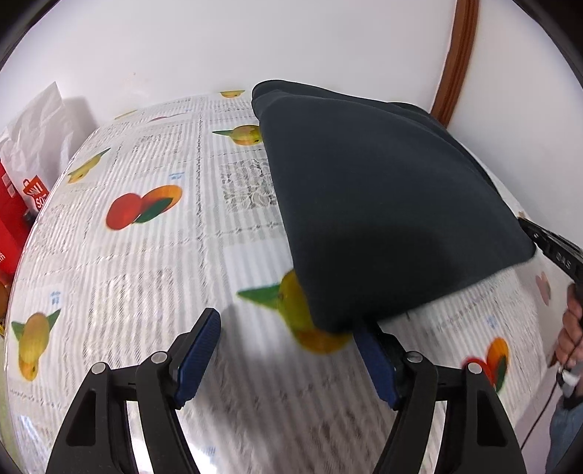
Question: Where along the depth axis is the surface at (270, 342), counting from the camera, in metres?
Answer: 0.112

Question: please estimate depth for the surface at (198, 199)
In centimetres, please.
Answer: 18.0

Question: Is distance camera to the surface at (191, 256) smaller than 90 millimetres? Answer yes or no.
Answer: No

